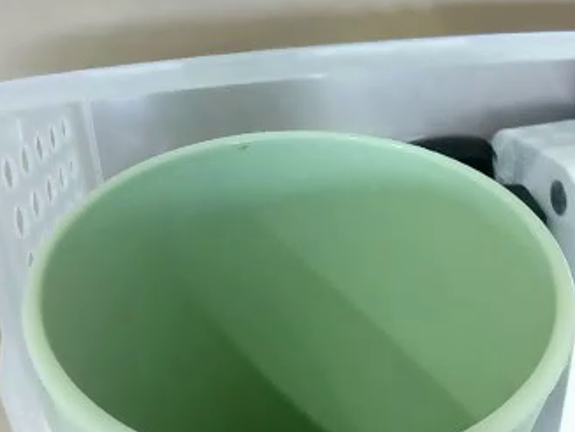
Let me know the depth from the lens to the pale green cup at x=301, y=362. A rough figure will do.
About 15 centimetres.

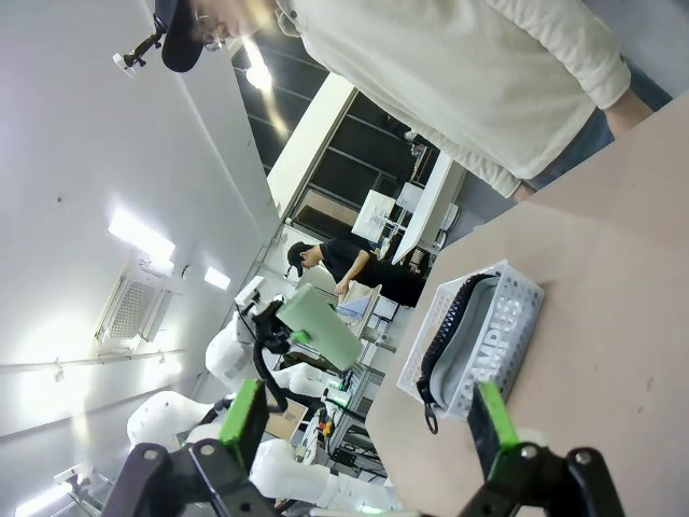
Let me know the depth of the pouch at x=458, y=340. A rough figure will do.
About 49 centimetres.

